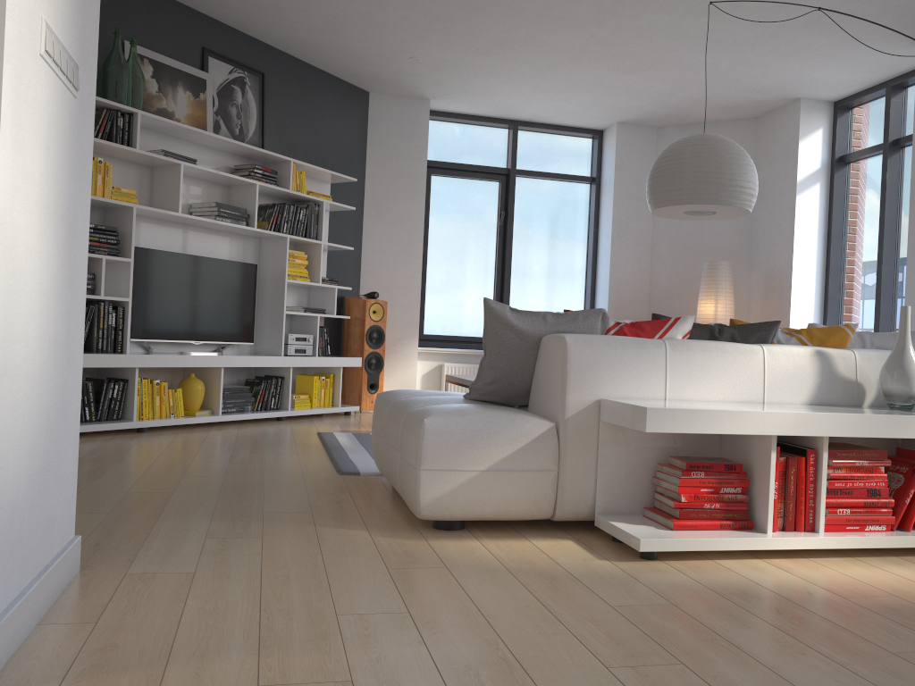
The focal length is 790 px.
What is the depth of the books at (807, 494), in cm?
284.0
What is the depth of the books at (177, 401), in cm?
537.8
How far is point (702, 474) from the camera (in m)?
2.798
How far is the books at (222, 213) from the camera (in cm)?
584.7
